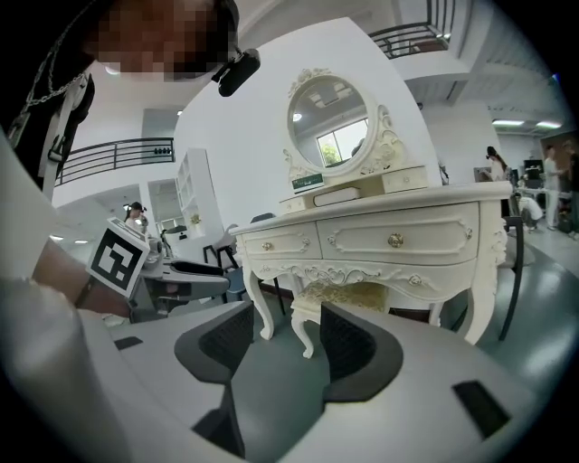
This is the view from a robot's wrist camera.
In this picture, how far from the camera is the stool at pixel x=348, y=297, in millimeters? 441
Along the viewing direction, how far away is the spot at pixel x=190, y=190, in millimeters? 1414
What's the depth to the spot at pixel x=230, y=321, in millimeters? 68
Find the distance between the spot at pixel x=363, y=138 and the camera. Answer in millimeters. 498
In this photo, does the spot at pixel x=381, y=272 lie less than 200 millimetres from the point the shot was taken from? Answer yes or no. no
Estimate how far from the lens the spot at pixel x=195, y=210 is. Answer in millimeters. 1658
